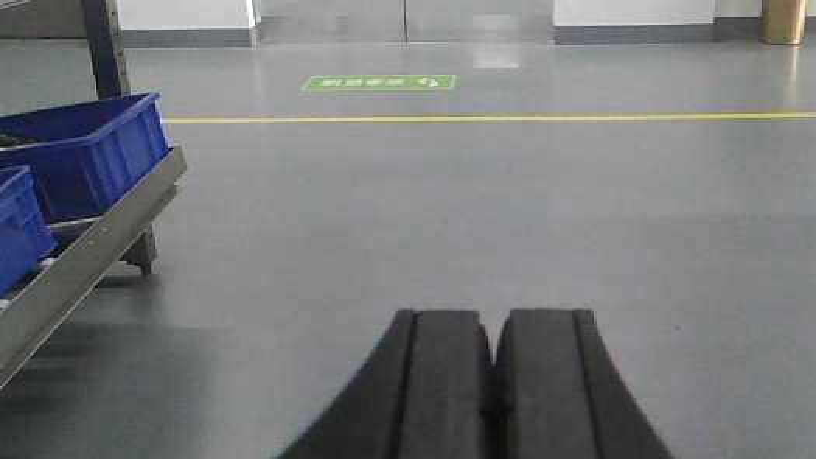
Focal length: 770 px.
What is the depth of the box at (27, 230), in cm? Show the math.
Physical span: about 17.4 cm
Edges: (27, 170), (27, 269)
Apparent span = 269 - 170 = 99 px
Distance = focal length * physical span / apparent span = 770 * 17.4 / 99 = 135.3 cm
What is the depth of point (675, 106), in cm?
334.9
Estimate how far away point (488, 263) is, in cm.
204.4
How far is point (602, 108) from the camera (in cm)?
333.5
